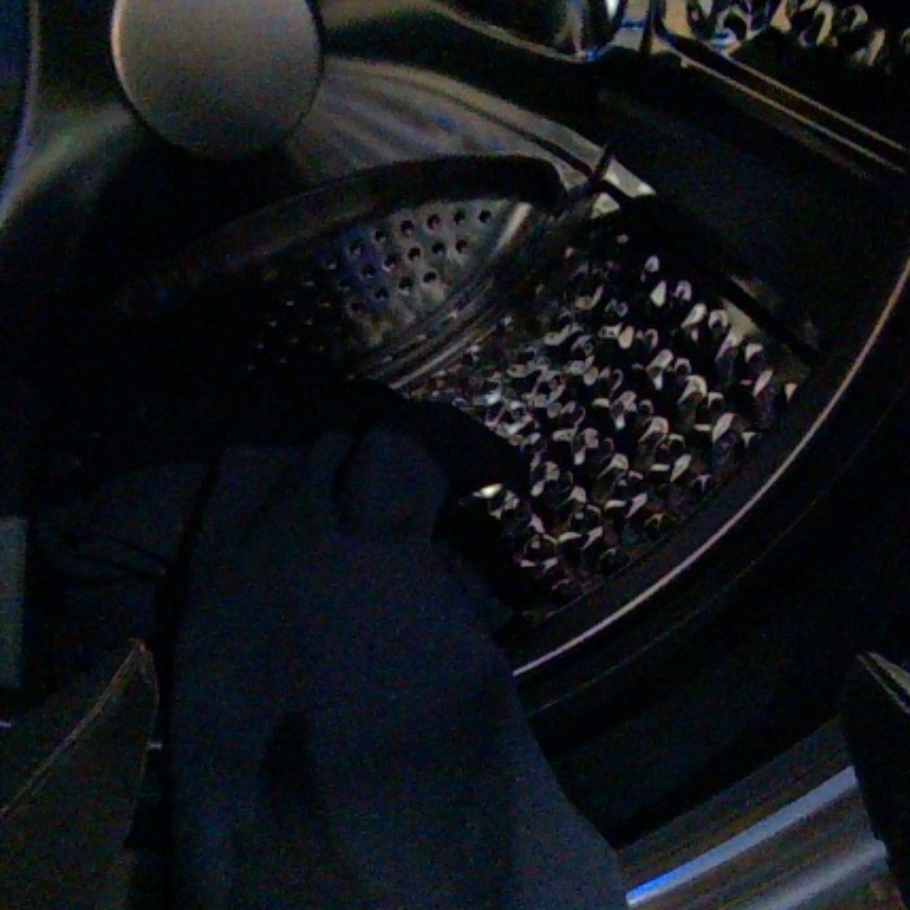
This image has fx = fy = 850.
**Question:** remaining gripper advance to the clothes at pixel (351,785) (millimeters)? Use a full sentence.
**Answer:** Ignoring sideways offset, the clothes at pixel (351,785) is ahead of the fingertips along the approach axis by 101 mm.

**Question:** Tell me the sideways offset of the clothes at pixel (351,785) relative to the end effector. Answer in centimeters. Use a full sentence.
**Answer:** Measured left/right from the fingertips, the clothes at pixel (351,785) sits 2.8 cm left.

